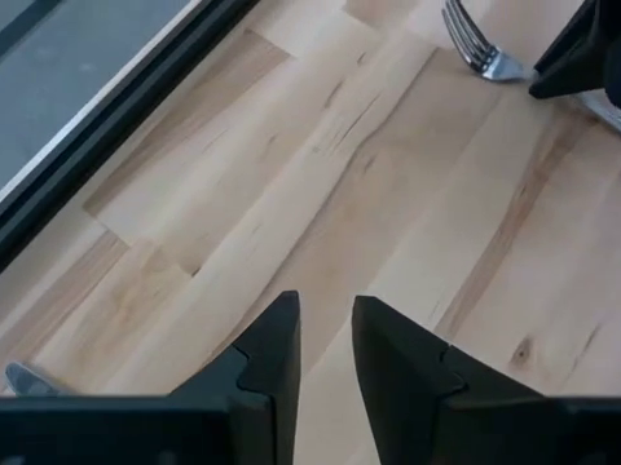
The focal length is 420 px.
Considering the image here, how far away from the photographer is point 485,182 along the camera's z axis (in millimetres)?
274

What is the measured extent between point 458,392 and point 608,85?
0.192 meters

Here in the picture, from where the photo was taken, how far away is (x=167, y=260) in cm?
25.1

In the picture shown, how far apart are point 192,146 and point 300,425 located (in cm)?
18.4

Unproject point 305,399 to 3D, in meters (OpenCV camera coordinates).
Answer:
(-0.003, 0.093, 0.231)

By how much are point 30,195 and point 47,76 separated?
51.55 inches

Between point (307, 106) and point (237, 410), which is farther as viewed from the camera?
point (307, 106)

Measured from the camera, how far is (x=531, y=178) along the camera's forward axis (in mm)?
276

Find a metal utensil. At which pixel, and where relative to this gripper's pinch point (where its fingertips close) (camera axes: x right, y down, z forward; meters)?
(27, 379), offset (-0.165, 0.064, 0.117)

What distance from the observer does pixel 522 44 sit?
12.03 inches

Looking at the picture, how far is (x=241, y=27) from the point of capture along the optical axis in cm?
30.2

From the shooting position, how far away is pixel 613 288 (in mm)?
257

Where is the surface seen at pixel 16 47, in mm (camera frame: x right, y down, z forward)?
(-958, -604, 1302)

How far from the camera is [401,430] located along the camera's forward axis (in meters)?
0.078

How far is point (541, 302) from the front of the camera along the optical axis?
0.829 feet

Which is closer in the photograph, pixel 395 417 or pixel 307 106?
pixel 395 417

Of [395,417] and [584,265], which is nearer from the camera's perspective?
[395,417]

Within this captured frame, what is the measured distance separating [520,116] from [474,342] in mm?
156
